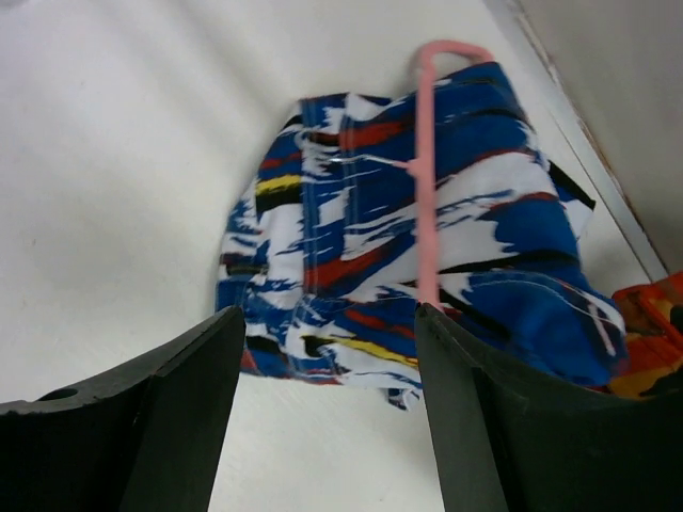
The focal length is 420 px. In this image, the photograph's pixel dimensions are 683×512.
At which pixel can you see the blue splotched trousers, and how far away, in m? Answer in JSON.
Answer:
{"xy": [352, 268], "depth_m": 0.305}

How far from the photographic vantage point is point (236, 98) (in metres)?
0.35

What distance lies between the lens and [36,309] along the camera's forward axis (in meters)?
0.34

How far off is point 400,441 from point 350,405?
0.226ft

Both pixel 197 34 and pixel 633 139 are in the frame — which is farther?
pixel 633 139

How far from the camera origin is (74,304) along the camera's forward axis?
0.34 meters

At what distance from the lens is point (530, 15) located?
1.342 feet

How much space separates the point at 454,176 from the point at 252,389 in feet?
0.84

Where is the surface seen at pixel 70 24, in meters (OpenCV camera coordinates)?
(-0.208, -0.180, 0.319)

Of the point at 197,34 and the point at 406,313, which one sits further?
the point at 197,34

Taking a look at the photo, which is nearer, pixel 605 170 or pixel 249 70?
pixel 249 70

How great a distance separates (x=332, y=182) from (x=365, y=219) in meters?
0.05

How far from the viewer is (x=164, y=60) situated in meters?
0.34

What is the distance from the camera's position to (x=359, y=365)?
286 millimetres

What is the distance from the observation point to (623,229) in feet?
1.53

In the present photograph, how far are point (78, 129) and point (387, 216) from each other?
0.827ft

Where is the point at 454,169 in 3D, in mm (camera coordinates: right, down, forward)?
(75, -62, 288)

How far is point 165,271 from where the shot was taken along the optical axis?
0.36 meters
